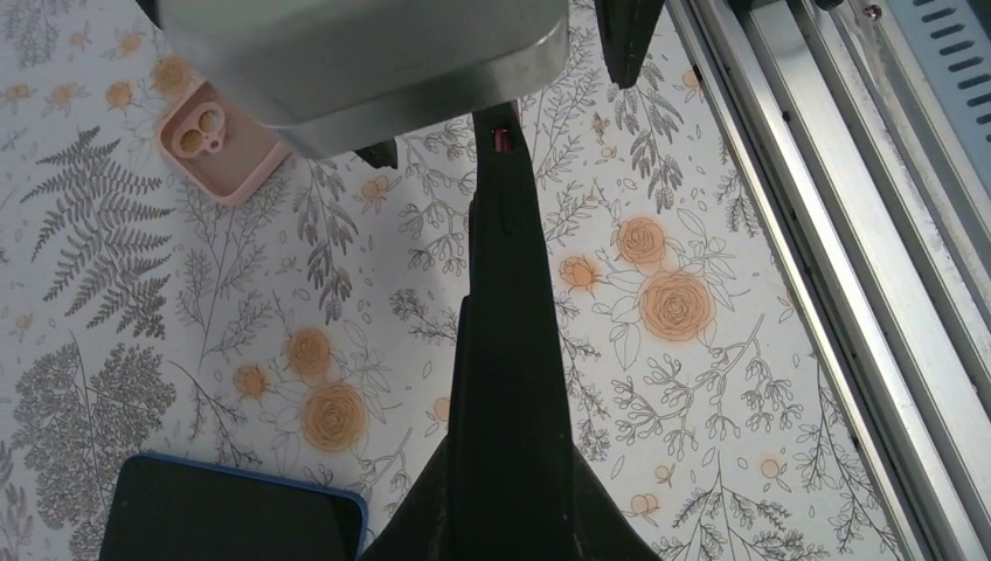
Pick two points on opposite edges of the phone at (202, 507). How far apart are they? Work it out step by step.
Physical span ~ 14.8 cm
Edges: (111, 507), (366, 507)
Span in the image = 366 - 111 = 255 px
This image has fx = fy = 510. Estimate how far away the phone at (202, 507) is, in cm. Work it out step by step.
Depth = focal length * physical span / span in the image = 510 * 14.8 / 255 = 29.6 cm
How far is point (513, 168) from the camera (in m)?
0.11
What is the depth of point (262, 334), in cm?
30.2
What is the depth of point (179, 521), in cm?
28.0
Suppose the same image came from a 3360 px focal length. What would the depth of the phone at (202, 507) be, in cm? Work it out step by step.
Depth = focal length * physical span / span in the image = 3360 * 14.8 / 255 = 195.0 cm
